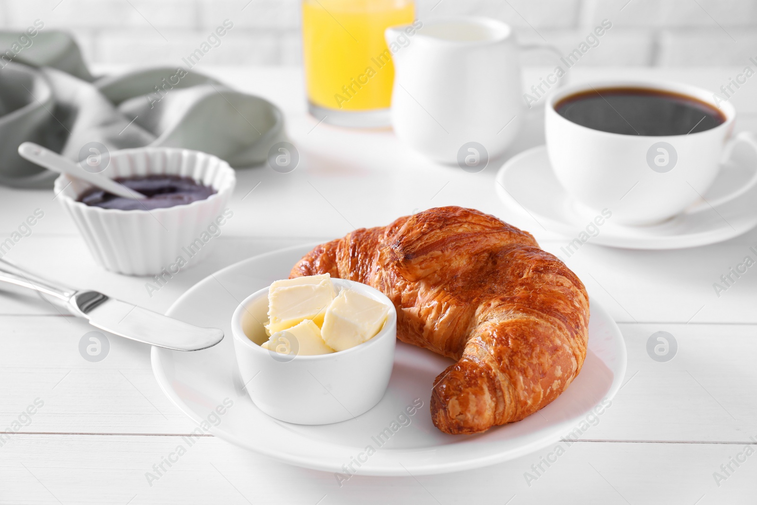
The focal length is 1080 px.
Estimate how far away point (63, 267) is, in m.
0.55
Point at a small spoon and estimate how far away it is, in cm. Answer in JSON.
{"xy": [74, 170], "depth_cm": 55.3}
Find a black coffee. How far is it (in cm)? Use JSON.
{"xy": [638, 112], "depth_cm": 57.4}
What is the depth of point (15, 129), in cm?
63.1
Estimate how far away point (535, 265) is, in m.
0.46
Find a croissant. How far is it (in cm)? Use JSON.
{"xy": [471, 309], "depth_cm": 45.7}
